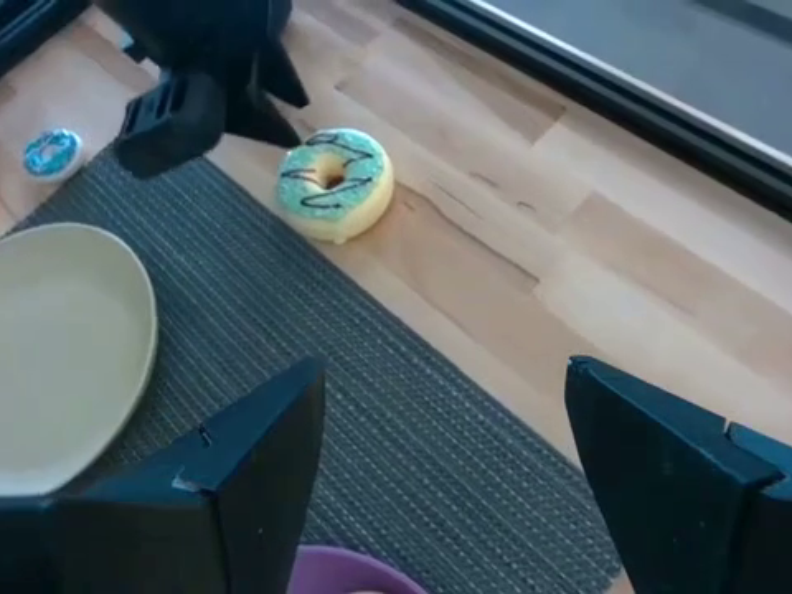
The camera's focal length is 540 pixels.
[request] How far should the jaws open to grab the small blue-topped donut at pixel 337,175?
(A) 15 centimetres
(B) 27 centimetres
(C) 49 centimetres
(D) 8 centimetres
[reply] (D)
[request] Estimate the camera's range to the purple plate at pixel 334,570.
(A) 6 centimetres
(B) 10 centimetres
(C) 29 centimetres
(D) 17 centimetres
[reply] (C)
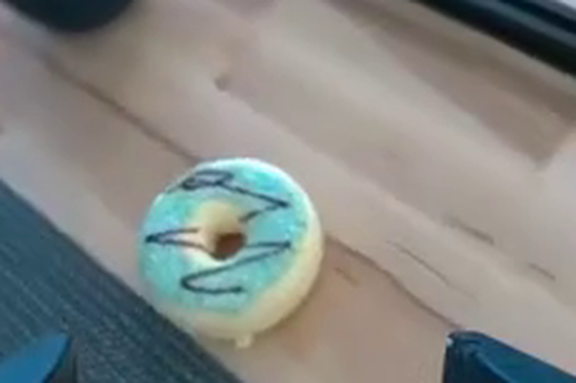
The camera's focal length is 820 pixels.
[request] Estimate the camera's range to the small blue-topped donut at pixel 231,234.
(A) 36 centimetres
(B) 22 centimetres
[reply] (A)
